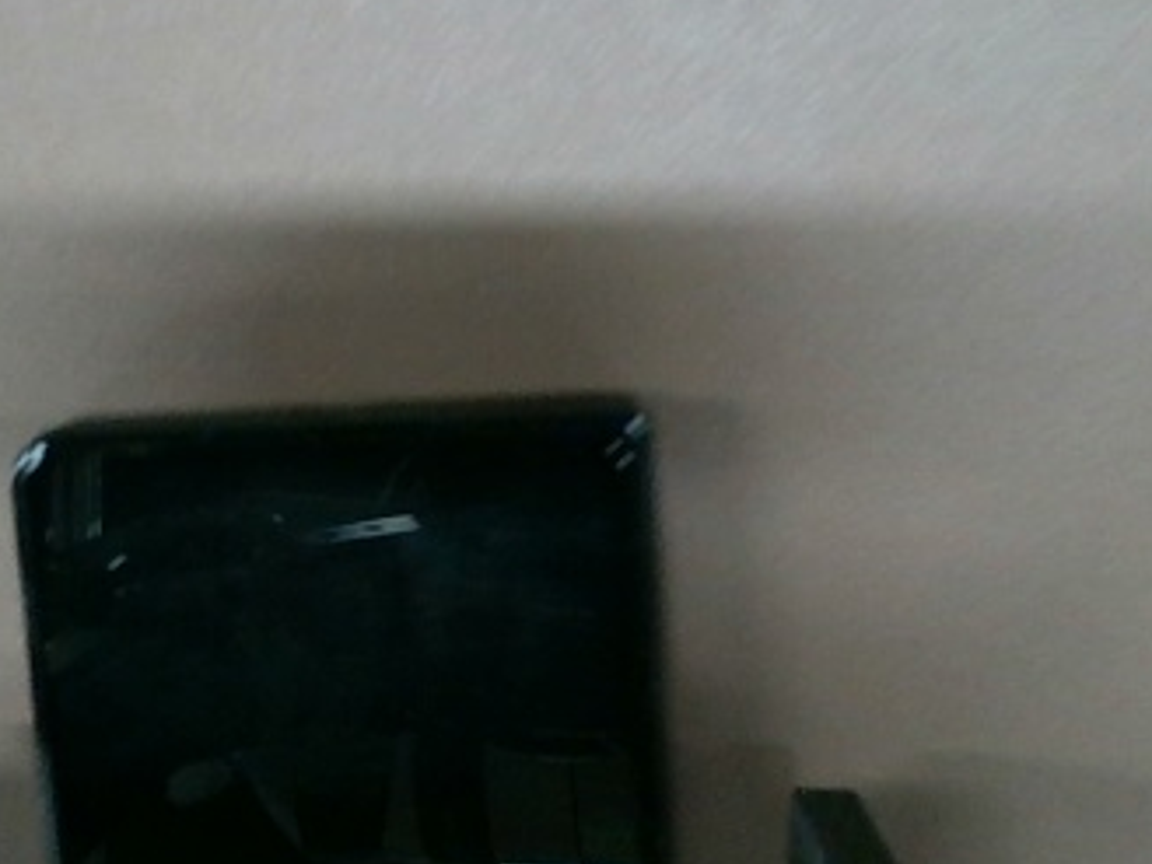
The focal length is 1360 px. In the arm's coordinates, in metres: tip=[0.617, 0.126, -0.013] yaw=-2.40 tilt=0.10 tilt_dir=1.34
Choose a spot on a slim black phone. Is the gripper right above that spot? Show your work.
Slim black phone: pixel (351, 764)
Where the gripper would land: (391, 818)
Error right in the image ≈ -0.002 m
Error up in the image ≈ 0.014 m
Image right, in the arm's axes = (cos(yaw), sin(yaw)) = (cos(-2.40), sin(-2.40)) = (-0.737, -0.675)
Image up, in the arm's axes = (-sin(yaw), cos(yaw)) = (0.675, -0.737)
Move = error right × image right + error up × image up = -0.002 × (-0.737, -0.675) + 0.014 × (0.675, -0.737) = (0.011, -0.009) m
Target = tip + move = (0.617, 0.126) + (0.011, -0.009) = (0.628, 0.117) m
Distance to move = √(0.011² + (-0.009)²) = 0.014 m
Lined up (within 0.02 m)? 0.014 < 0.02, so yes
